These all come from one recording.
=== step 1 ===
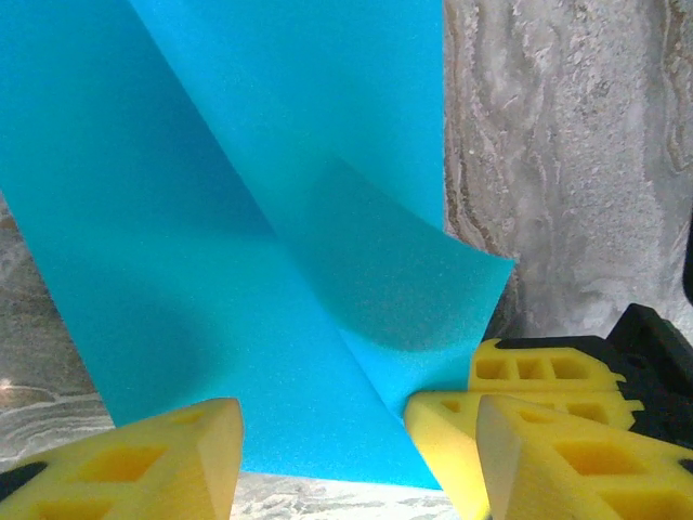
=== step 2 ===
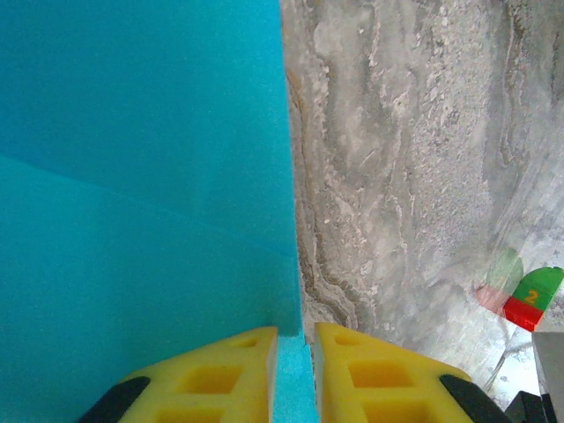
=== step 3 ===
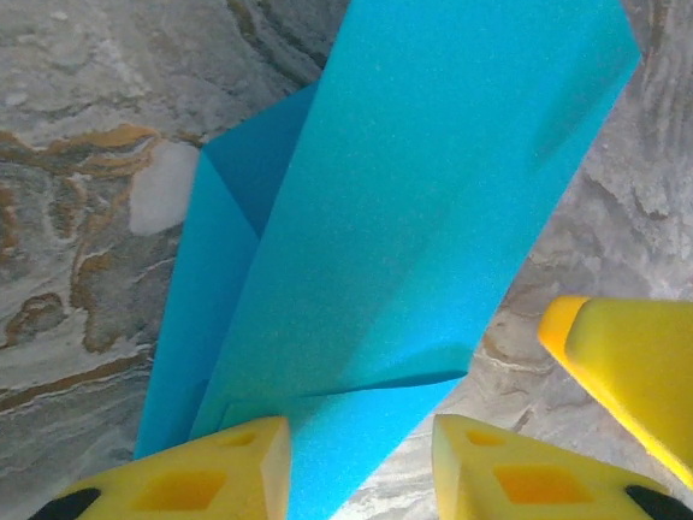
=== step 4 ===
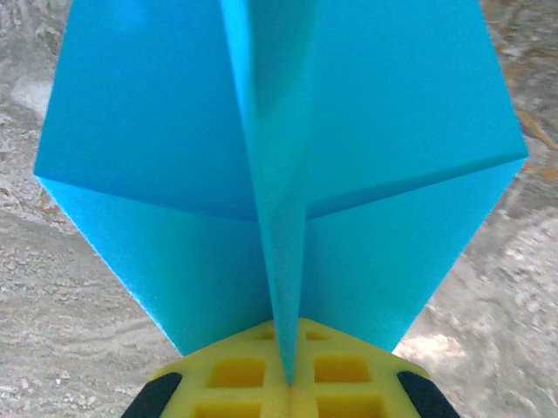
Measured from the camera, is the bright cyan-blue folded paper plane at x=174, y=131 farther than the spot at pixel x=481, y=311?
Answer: no
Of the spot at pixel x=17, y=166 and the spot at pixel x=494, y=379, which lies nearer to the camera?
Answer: spot at pixel x=17, y=166
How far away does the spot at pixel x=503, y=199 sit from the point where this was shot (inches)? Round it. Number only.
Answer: 4
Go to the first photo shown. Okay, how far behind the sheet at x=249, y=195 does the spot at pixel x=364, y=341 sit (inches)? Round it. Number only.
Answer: 1
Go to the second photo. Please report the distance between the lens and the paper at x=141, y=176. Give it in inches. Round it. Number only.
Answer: 2
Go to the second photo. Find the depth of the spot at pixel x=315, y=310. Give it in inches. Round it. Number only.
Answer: 4
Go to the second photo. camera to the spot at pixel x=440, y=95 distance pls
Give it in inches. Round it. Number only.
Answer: 4
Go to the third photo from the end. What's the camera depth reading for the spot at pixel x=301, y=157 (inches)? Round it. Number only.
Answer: 3
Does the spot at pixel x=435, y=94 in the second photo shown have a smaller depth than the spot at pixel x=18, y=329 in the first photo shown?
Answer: no
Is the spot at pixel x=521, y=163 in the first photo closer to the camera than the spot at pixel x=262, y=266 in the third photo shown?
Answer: no
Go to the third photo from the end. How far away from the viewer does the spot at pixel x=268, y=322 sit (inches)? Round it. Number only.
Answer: 3
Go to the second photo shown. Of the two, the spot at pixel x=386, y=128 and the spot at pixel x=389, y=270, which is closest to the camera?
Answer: spot at pixel x=386, y=128
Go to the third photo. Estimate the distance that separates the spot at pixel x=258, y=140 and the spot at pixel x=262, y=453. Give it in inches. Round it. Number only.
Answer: 2
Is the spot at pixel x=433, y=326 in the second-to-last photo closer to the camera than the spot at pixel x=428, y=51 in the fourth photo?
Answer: no
